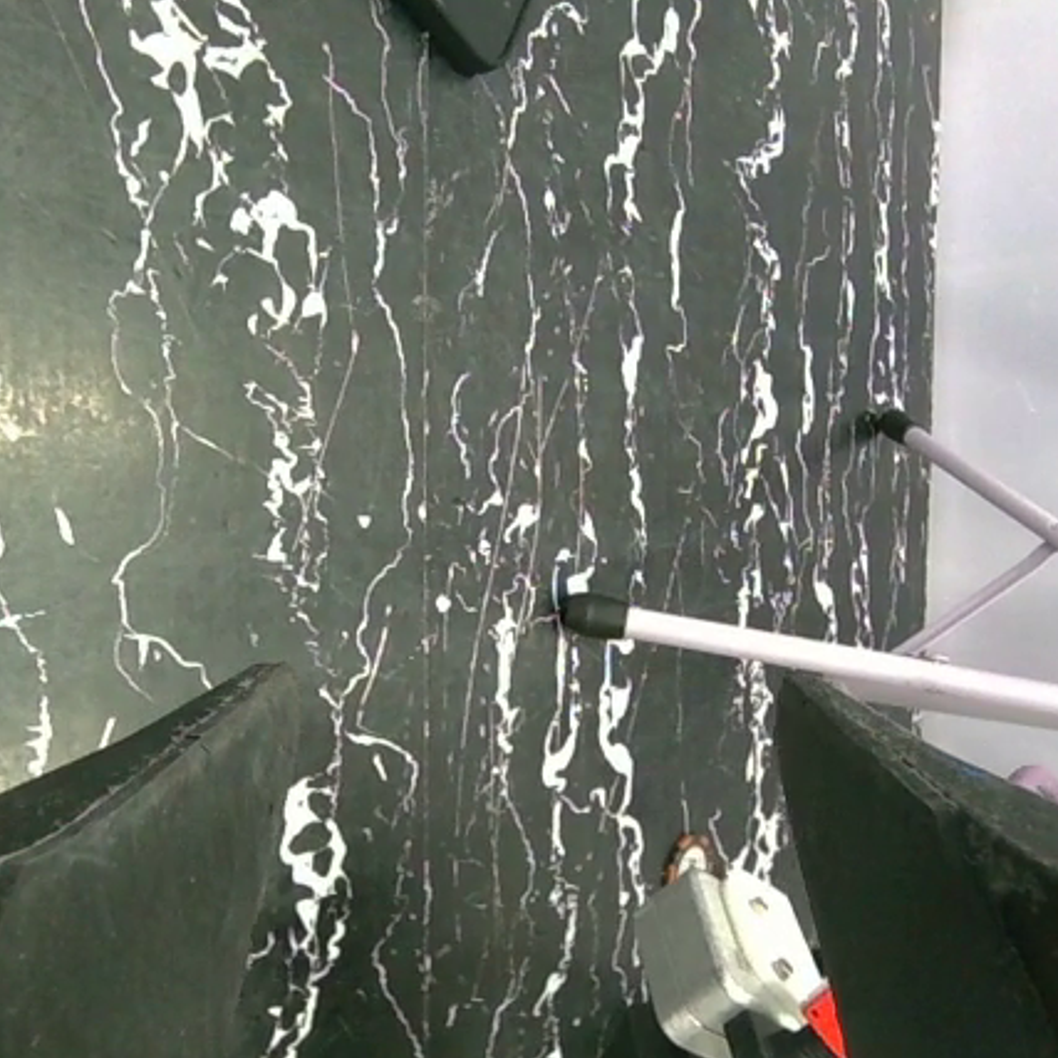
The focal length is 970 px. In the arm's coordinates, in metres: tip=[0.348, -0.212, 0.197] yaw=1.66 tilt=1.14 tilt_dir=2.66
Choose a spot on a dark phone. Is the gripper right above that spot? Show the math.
Dark phone: pixel (469, 11)
Where the gripper would land: (45, 636)
Offset right in the image ~ 0.135 m
Offset up in the image ~ 0.221 m
Image right, in the arm's axes = (cos(yaw), sin(yaw)) = (cos(1.66), sin(1.66)) = (-0.089, 0.996)
Image up, in the arm's axes = (-sin(yaw), cos(yaw)) = (-0.996, -0.089)
Move = offset right * image right + offset up * image up = 0.135 * (-0.089, 0.996) + 0.221 * (-0.996, -0.089) = (-0.232, 0.115) m
Goal = tip + move = (0.348, -0.212) + (-0.232, 0.115) = (0.116, -0.097) m
Length of the move = sqrt((-0.232)**2 + 0.115**2) = 0.259 m
Lined up (within 0.02 m)? 0.259 >= 0.02, so no
